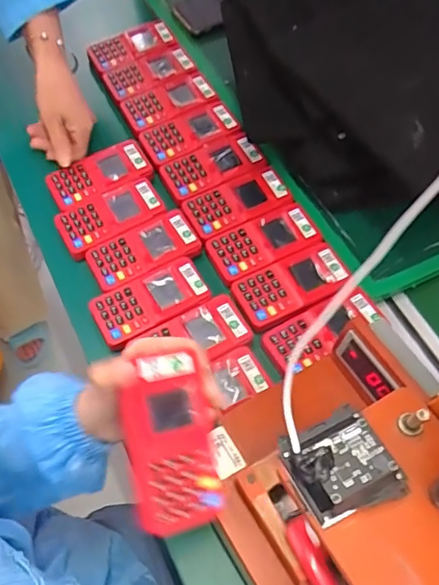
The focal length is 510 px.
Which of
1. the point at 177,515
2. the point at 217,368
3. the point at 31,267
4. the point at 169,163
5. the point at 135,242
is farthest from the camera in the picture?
the point at 31,267

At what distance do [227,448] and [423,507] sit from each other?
159mm

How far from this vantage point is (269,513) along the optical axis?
364 millimetres

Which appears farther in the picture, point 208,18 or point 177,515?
point 208,18

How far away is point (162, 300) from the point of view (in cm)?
53.3

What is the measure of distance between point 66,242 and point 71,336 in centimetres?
90.3

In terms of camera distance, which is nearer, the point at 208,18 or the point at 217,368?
the point at 217,368

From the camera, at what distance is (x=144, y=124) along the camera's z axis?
0.664m

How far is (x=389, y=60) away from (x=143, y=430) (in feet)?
1.551

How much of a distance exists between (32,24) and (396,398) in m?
0.538

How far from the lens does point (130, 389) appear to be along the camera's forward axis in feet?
1.066

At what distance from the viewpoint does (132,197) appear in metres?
0.595

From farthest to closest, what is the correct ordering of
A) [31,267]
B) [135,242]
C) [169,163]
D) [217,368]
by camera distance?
[31,267], [169,163], [135,242], [217,368]

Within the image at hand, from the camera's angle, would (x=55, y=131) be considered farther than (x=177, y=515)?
Yes

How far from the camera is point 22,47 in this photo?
60.1 cm

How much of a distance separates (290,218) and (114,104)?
0.286 metres

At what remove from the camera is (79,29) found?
2.698ft

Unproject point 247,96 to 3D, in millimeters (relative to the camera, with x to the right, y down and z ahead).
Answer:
(30, -229, 632)

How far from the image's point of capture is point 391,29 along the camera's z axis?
0.603 metres

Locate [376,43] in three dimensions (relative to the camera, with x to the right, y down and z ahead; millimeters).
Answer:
(163, -261, 588)

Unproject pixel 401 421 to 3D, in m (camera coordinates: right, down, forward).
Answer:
(0.117, 0.084, 0.333)

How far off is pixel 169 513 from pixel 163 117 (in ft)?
1.652

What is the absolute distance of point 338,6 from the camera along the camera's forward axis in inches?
24.64
